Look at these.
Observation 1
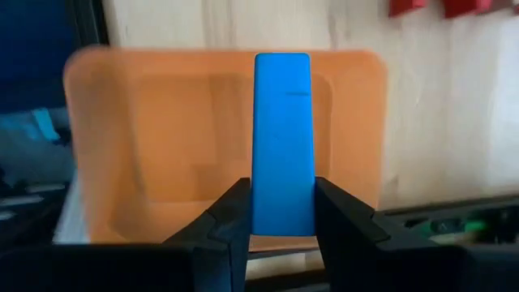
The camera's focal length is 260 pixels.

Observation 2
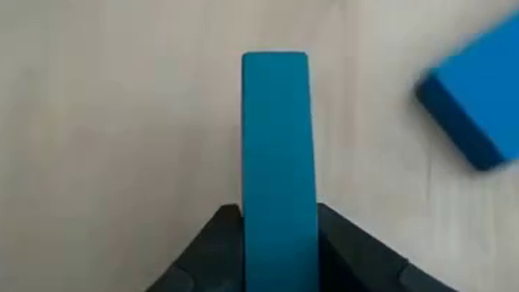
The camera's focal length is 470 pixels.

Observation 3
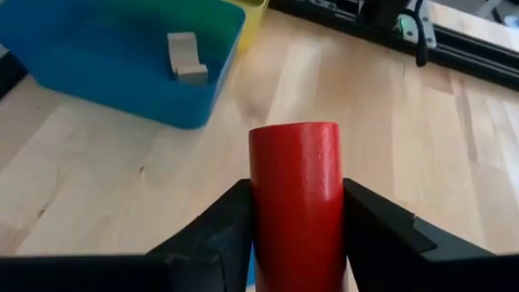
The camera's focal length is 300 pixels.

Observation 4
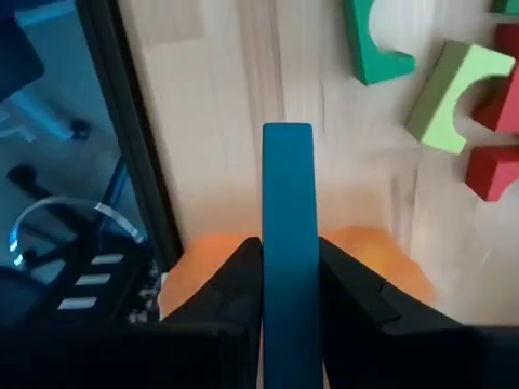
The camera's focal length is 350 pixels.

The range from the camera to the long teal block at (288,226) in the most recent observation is 8.6 cm.
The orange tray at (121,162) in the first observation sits 20.3 cm from the camera.
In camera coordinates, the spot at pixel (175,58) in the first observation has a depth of 20.8 cm.
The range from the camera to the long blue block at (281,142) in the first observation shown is 10.2 cm.
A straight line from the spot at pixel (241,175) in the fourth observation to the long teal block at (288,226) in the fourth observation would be 18.4 cm long.
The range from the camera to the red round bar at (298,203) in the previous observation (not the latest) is 8.5 cm.
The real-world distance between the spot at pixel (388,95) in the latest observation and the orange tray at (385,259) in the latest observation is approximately 11.3 cm.
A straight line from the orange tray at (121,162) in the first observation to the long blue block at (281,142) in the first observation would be 15.3 cm long.
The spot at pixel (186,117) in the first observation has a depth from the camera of 21.8 cm.
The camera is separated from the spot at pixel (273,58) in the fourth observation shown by 22.7 cm.
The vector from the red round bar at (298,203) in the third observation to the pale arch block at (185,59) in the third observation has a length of 26.6 cm.
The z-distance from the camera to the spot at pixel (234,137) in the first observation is 22.5 cm.
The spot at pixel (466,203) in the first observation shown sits 25.7 cm from the camera.
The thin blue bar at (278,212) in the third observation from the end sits 8.5 cm from the camera.
